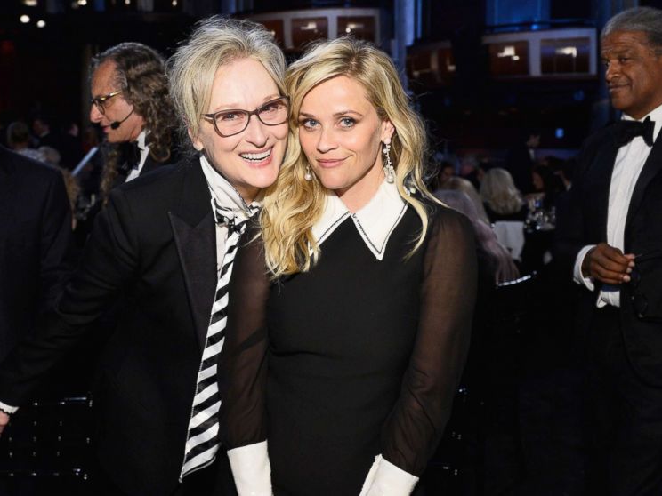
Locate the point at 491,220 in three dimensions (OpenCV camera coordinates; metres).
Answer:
(1.16, -0.20, 6.29)

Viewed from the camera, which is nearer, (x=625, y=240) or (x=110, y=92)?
(x=625, y=240)

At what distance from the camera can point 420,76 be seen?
1741 cm

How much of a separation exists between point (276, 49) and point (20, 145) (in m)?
5.62

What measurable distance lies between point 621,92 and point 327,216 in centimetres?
142

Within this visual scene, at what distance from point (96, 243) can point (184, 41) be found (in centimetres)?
61

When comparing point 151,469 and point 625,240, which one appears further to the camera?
point 625,240

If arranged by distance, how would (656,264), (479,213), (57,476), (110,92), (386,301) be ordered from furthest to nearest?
(479,213) > (110,92) > (656,264) > (57,476) > (386,301)

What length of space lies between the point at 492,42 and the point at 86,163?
11.4 meters

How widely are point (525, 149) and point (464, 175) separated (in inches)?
37.2

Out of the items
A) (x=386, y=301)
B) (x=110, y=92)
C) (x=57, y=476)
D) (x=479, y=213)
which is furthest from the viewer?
(x=479, y=213)

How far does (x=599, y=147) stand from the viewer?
113 inches

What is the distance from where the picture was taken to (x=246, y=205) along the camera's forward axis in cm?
186

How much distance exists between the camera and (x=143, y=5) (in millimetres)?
17588

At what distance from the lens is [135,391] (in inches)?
73.1

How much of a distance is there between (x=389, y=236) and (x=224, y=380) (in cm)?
43

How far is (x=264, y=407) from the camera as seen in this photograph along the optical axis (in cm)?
173

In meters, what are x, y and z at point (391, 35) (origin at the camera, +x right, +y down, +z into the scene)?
(1.29, -4.52, 18.34)

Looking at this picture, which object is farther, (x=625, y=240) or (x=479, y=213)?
(x=479, y=213)

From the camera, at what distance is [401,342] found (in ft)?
5.50

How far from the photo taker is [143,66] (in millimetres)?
3176

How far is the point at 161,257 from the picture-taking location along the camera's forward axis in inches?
70.5

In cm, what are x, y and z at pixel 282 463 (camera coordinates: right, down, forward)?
(-10, 43, 172)
